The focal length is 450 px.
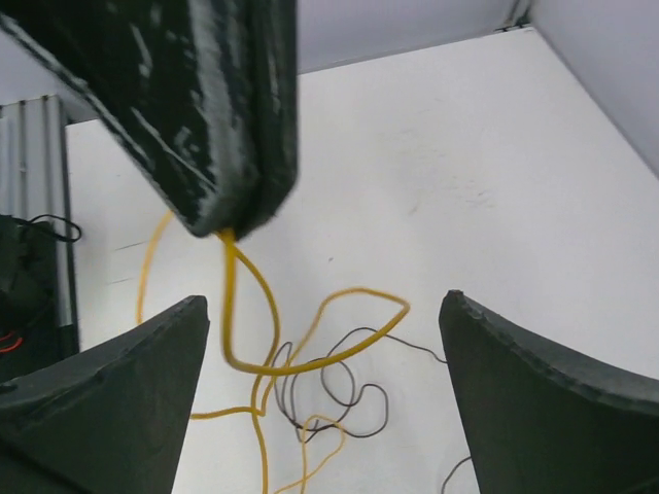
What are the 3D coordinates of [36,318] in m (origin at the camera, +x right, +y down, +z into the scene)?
(-0.298, 0.073, 0.446)

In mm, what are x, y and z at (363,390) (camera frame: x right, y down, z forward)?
(33, 139, 429)

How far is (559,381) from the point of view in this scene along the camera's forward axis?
0.077 m

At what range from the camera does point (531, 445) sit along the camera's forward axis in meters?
0.084

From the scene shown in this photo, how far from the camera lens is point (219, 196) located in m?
0.062

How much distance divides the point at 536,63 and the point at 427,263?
1.282ft

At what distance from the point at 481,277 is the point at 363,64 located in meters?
0.362

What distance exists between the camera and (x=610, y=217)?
1.744 ft

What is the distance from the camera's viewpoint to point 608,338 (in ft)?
1.509

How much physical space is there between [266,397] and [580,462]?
1.266 ft

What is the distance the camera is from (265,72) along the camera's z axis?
63mm

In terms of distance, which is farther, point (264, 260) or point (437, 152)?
point (437, 152)

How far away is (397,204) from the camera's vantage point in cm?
53.4

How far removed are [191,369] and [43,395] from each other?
6.3 centimetres

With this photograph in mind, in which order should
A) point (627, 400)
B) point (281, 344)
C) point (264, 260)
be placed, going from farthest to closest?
point (264, 260)
point (281, 344)
point (627, 400)

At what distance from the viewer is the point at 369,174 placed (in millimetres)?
555

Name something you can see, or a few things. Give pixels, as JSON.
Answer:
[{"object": "yellow cable", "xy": [226, 309]}]

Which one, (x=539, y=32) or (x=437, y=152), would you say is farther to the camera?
(x=539, y=32)
